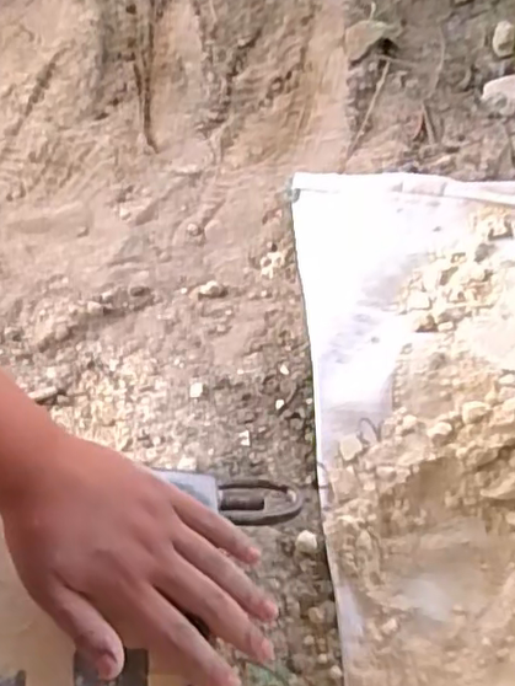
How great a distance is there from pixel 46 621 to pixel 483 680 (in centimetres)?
33.4

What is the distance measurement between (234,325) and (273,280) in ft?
0.19

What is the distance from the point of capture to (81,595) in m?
0.41

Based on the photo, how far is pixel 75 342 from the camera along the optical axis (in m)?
0.64

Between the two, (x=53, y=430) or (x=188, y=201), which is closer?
(x=53, y=430)

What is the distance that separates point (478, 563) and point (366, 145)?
39.0 centimetres

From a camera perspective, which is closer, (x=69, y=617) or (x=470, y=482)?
(x=69, y=617)

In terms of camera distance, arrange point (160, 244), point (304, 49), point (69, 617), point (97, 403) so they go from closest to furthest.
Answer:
1. point (69, 617)
2. point (97, 403)
3. point (160, 244)
4. point (304, 49)

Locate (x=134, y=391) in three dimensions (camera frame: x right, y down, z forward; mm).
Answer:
(-106, 42, 621)

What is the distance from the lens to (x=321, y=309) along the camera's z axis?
0.66 meters

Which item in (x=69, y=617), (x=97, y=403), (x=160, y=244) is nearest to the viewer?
(x=69, y=617)

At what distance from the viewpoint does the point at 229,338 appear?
0.66m

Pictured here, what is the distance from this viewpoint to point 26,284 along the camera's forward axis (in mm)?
654

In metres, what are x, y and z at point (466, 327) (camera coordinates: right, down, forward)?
(0.173, -0.011, 0.661)

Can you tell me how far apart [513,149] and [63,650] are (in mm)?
612

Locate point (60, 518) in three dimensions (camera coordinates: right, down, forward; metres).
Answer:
(-0.113, 0.100, 0.409)

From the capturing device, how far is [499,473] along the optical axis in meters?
0.61

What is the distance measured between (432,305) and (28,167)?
15.35 inches

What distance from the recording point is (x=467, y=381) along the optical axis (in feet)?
2.09

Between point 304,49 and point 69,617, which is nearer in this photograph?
point 69,617

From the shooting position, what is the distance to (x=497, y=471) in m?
0.61

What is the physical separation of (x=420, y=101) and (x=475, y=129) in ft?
0.20

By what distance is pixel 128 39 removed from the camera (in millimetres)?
761
